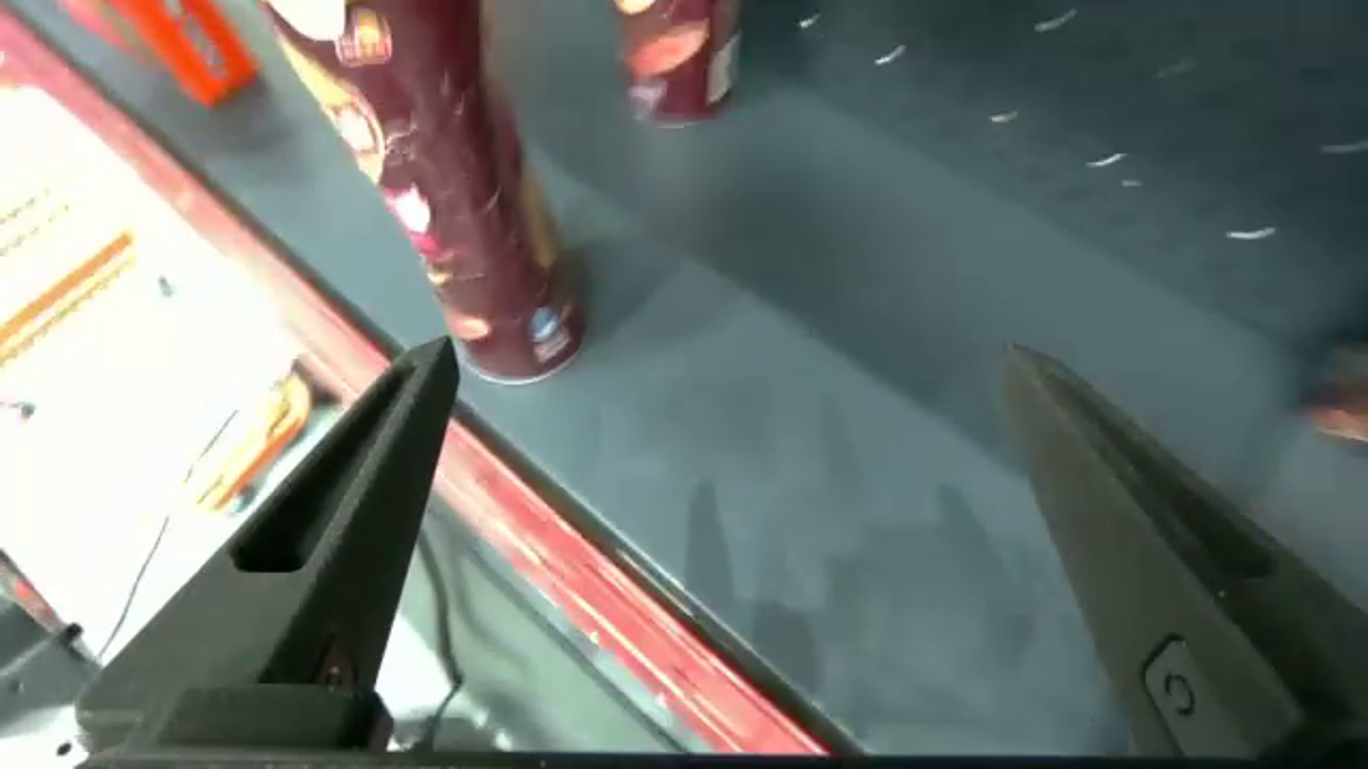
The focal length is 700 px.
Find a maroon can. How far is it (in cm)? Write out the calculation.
Pixel: (680, 33)
Edge pixels: (625, 61), (736, 61)
Size in pixels = 736 - 625 = 111 px
True size: about 6.3 cm
Depth = focal length * true size / size in pixels = 700 * 6.3 / 111 = 39.7 cm
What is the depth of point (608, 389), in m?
0.348
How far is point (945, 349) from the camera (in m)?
0.362
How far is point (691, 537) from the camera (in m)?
0.312
